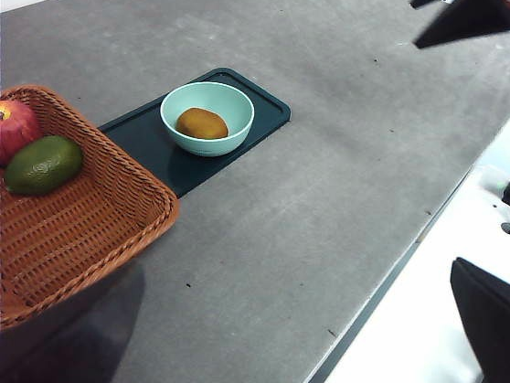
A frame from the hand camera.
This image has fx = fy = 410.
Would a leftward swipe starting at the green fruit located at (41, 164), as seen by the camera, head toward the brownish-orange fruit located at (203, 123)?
no
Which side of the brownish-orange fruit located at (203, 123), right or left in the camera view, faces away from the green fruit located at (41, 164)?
right
